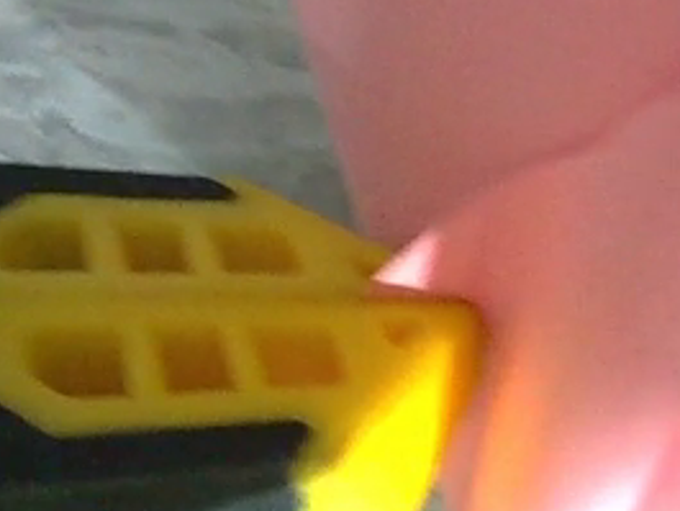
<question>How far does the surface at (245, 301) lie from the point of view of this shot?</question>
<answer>The camera is 121 millimeters from the surface at (245, 301).</answer>
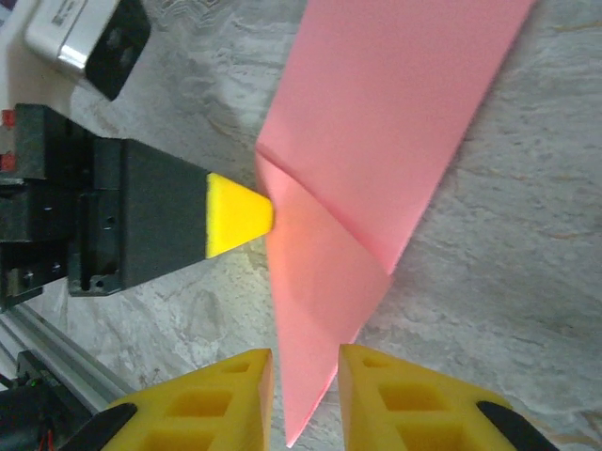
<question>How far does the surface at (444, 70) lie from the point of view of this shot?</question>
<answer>The camera is 128 millimeters from the surface at (444, 70).</answer>
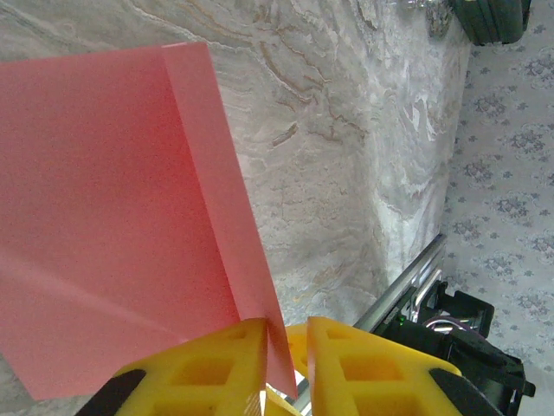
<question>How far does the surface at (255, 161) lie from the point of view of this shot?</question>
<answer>The camera is 177 millimeters from the surface at (255, 161).</answer>
